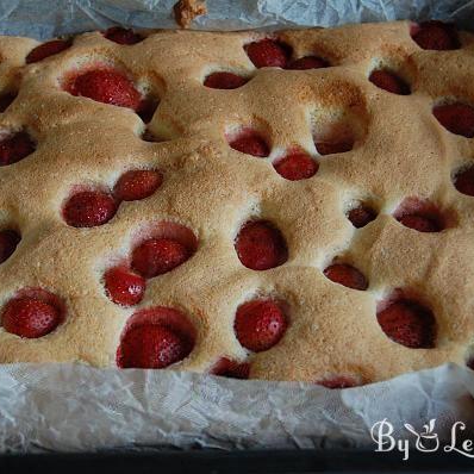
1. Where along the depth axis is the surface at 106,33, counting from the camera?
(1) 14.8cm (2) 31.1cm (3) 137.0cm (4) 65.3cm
4
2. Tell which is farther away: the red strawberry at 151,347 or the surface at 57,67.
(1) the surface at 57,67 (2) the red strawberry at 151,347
1
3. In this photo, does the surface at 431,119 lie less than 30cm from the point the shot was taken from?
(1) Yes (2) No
2
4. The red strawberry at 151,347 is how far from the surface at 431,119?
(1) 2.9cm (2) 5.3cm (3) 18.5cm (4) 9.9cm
3
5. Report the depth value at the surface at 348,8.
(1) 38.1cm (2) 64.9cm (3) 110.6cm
2
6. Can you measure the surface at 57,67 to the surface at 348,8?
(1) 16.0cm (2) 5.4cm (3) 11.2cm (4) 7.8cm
1
